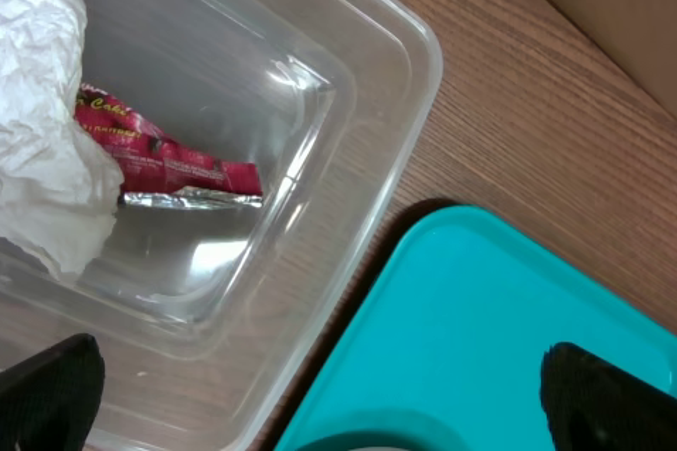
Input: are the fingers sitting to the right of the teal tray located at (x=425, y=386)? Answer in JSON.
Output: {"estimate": false}
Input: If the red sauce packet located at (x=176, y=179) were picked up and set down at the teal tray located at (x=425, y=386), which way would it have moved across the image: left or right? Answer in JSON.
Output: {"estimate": "right"}
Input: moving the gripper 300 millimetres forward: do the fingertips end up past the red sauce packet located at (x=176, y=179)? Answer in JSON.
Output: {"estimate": true}
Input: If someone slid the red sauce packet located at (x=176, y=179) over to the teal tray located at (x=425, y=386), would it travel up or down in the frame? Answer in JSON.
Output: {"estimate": "down"}
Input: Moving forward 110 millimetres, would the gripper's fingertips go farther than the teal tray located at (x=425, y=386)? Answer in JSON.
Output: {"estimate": false}
